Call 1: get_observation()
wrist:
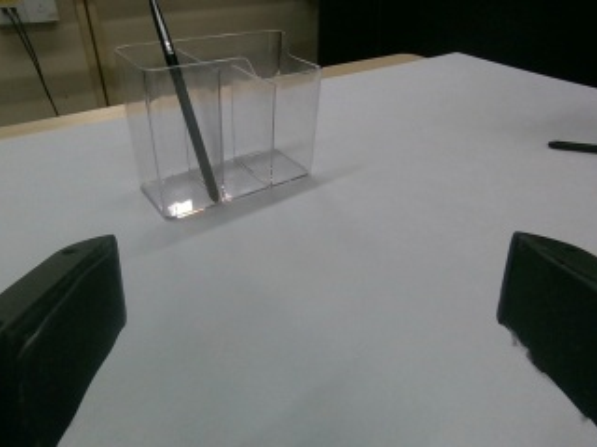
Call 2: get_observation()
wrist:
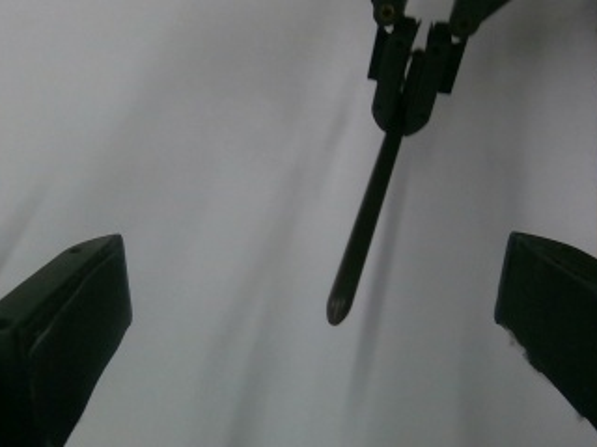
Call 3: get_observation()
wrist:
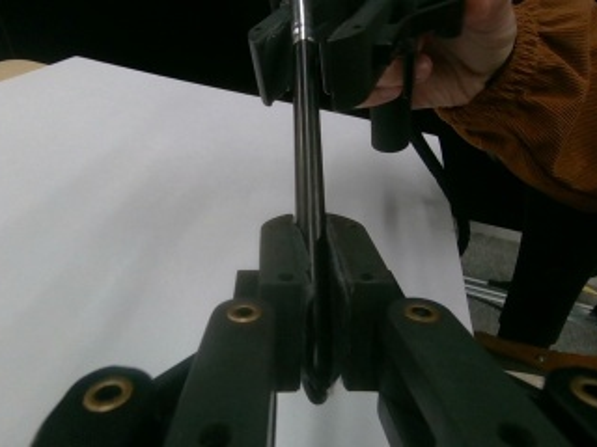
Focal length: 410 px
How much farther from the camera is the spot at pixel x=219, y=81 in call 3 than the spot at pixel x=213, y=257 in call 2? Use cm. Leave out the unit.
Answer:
81.6
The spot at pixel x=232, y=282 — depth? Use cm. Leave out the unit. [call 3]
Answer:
24.9
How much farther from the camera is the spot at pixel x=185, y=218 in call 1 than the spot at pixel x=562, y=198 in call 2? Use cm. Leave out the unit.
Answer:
5.0
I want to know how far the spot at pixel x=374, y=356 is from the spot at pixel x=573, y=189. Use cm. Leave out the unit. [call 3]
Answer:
29.7
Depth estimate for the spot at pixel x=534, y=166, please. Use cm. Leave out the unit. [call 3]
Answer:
30.7
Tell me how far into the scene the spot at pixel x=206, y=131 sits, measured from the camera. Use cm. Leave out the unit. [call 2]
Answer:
23.8
